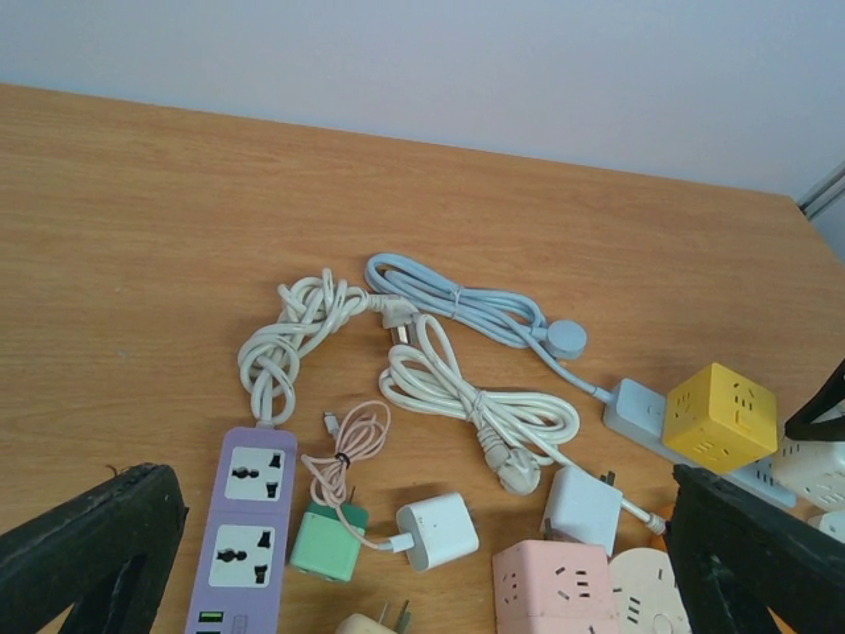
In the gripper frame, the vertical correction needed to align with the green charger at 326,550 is 20.2 cm down.
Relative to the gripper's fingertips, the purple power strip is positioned 11.0 cm to the left, 18.1 cm down and 15.5 cm forward.
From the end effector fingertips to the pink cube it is 27.0 cm.
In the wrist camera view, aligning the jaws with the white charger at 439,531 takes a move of 1.0 cm to the right and 20.8 cm down.
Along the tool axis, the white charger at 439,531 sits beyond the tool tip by 17.4 cm.
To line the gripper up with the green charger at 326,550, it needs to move 6.1 cm to the left.
